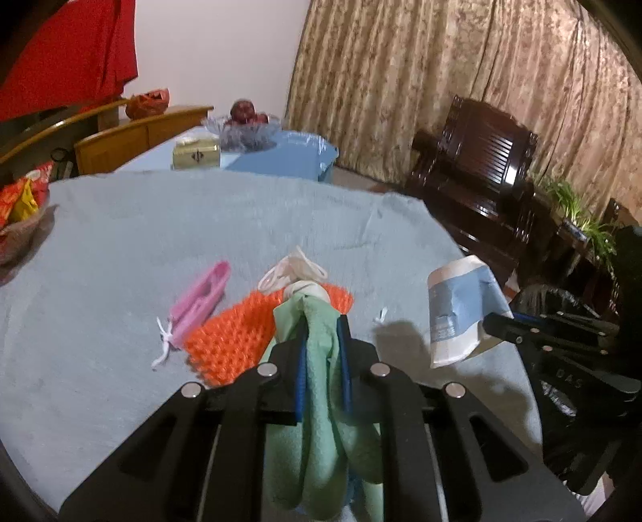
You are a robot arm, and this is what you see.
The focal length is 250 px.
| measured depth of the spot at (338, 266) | 31.1 centimetres |
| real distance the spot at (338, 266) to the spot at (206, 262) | 16.5 centimetres |
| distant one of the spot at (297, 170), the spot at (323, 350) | The spot at (297, 170) |
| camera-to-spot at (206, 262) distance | 27.7 centimetres |
